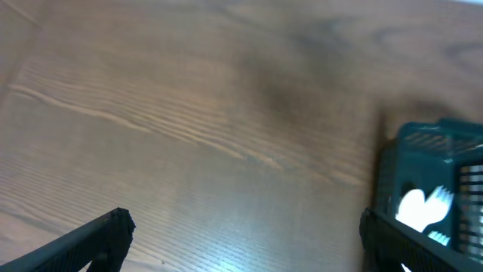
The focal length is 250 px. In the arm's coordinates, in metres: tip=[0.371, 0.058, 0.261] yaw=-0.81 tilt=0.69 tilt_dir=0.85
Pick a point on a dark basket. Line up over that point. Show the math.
Dark basket: pixel (432, 158)
Where the gripper would land: (255, 202)
Gap right in the image ≈ 0.252 m
Gap up in the image ≈ 0.063 m
Image right, in the arm's axes = (cos(yaw), sin(yaw)) = (cos(-0.81), sin(-0.81)) = (0.689, -0.724)
Image up, in the arm's axes = (-sin(yaw), cos(yaw)) = (0.724, 0.689)
Move = gap right × image right + gap up × image up = 0.252 × (0.689, -0.724) + 0.063 × (0.724, 0.689) = (0.219, -0.139) m
Goal = tip + move = (0.371, 0.058) + (0.219, -0.139) = (0.590, -0.081) m
Length of the move = √(0.219² + (-0.139)²) = 0.259 m
Lined up before the move (within 0.02 m)? 0.259 ≥ 0.02, so no
